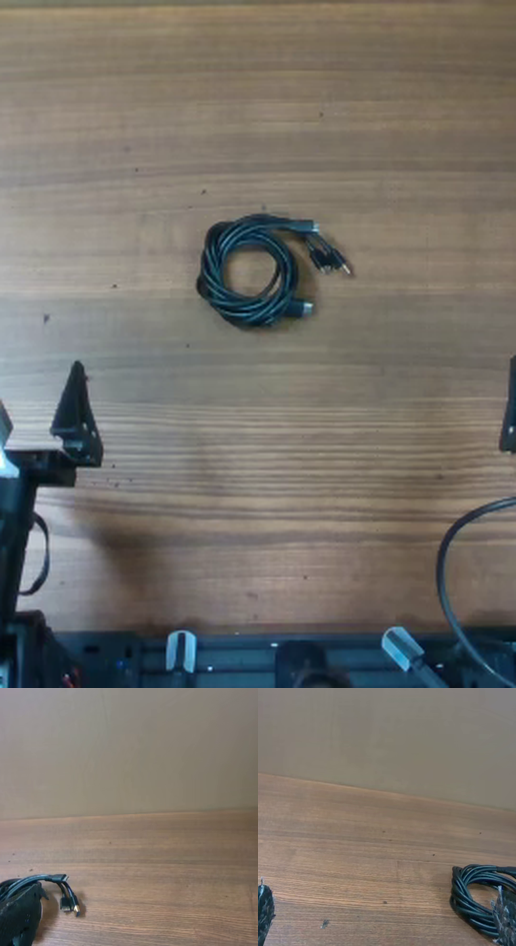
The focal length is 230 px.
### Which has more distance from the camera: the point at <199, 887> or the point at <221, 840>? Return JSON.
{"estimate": "point at <221, 840>"}

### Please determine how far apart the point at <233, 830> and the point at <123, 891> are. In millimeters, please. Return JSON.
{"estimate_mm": 273}

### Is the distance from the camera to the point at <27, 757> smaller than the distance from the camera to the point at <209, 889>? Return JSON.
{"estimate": false}

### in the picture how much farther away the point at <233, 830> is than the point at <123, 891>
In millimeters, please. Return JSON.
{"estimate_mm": 101}

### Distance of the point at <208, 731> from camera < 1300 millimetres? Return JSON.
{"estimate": true}

